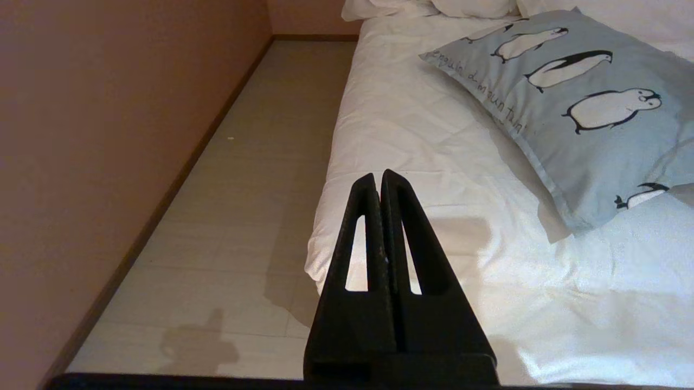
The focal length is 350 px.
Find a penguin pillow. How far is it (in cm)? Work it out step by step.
Pixel: (584, 92)
Edge pixels: (521, 149), (644, 43)
Span in pixels = √((644 - 521)² + (149 - 43)²) = 162 px
Real span ≈ 25.5 cm
Distance = focal length · real span / span in pixels = 350 · 25.5 / 162 = 55.1 cm
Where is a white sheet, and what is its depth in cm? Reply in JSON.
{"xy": [582, 299], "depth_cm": 48.2}
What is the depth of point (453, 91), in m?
0.775
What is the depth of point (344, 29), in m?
2.358
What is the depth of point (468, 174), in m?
0.578
